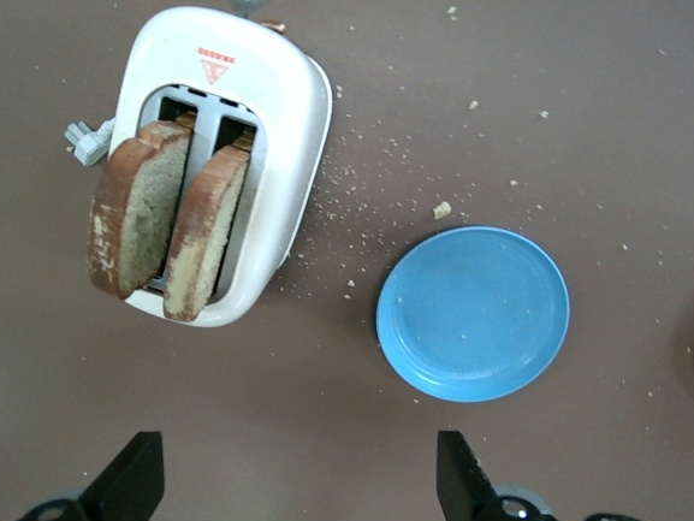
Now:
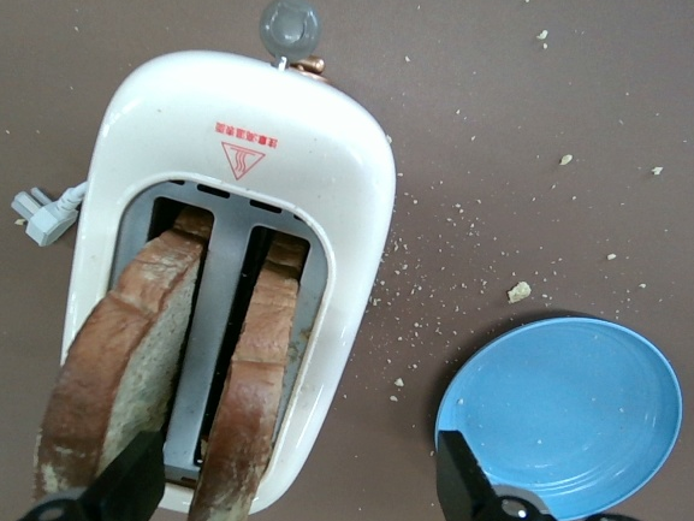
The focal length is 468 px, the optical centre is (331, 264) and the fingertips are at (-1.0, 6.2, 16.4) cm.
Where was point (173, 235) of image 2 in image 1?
[173, 123]
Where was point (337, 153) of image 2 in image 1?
[271, 67]
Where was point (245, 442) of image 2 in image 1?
[201, 207]
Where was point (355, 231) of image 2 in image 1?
[283, 117]
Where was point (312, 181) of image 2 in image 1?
[256, 84]
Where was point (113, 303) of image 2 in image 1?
[135, 140]
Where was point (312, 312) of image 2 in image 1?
[258, 174]
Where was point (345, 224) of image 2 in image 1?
[277, 113]
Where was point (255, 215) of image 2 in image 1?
[222, 109]
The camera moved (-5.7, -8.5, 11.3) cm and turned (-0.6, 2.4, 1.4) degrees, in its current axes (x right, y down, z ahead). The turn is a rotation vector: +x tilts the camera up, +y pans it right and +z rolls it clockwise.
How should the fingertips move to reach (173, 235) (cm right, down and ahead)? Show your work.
Same point in image 1: (173, 123)
Lens distortion: small
Without the rotation = (173, 123) rotated by (0.6, -2.4, -1.4) degrees = (147, 120)
Parallax in y = 120 − 235 = -115 px
Pixels from centre = 120 − 264 = -144 px
Depth = (focal length × move down − pixels from centre × move ahead) / parallax = (468 × (-8.5) − (-144) × 11.3) / (-115) = (-3978 − (-1627.2)) / (-115) = -2350.8 / (-115) = 20.4 cm
Right of the camera = (x − centre x) × depth / focal length = (173 − 331) × 20.4 / 468 = -6.9 cm
Down from the camera = (y − centre y) × depth / focal length = (235 − 264) × 20.4 / 468 = -1.3 cm
From the fingertips = (right, down, depth) − fingertips = (-6.9, -1.3, 20.4) − (-1.0, 6.2, 16.4) = (-5.9, -7.5, 4.0) cm
Would closing now pinch that exact spot? no
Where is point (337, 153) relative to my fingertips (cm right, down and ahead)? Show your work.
Same point in image 1: (271, 67)
Lens distortion: small
Without the rotation = (271, 67) rotated by (0.6, -2.4, -1.4) degrees = (246, 62)
Parallax in x = 246 − 337 = -91 px
Pixels from centre = 246 − 331 = -85 px
Depth = (focal length × move right − pixels from centre × move ahead) / parallax = (468 × (-5.7) − (-85) × 11.3) / (-91) = (-2667.6 − (-960.5)) / (-91) = -1707.1 / (-91) = 18.8 cm
Right of the camera = (x − centre x) × depth / focal length = (337 − 331) × 18.8 / 468 = 0.2 cm
Down from the camera = (y − centre y) × depth / focal length = (153 − 264) × 18.8 / 468 = -4.5 cm
From the fingertips = (right, down, depth) − fingertips = (0.2, -4.5, 18.8) − (-1.0, 6.2, 16.4) = (1.2, -10.7, 2.4) cm
Would closing now pinch that exact spot? no
